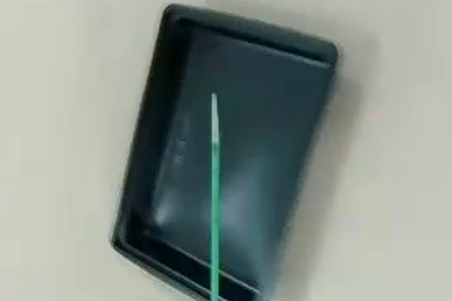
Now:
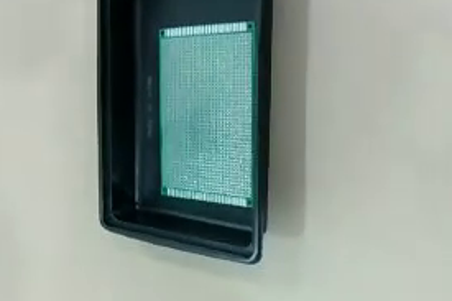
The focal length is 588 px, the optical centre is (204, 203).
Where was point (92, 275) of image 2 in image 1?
[86, 276]
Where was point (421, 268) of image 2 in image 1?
out of view
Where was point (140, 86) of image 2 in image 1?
[179, 121]
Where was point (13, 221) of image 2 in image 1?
[16, 199]
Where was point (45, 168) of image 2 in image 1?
[61, 161]
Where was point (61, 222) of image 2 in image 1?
[66, 217]
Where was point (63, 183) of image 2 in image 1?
[76, 182]
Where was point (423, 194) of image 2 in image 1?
out of view
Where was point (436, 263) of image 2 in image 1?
out of view
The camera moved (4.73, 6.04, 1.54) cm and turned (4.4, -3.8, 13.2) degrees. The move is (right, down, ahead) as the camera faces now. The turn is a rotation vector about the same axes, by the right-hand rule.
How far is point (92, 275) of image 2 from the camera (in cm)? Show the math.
Match in image 1: (86, 276)
Lens distortion: small
With the camera's turn undone = (86, 276) rotated by (-4.4, 3.8, -13.2) degrees = (149, 342)
Parallax in y = 342 - 275 = 67 px
Pixels from centre = 342 - 203 = 139 px
Depth = (focal length * move down - pixels from centre * move ahead) / parallax = (588 * 6.04 - 139 * 1.54) / 67 = (3551.52 - 214.06) / 67 = 3337.46 / 67 = 49.8 cm
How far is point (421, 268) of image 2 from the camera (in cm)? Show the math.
Match in image 1: out of view, so can't triangulate
Estimated depth: about 31.7 cm
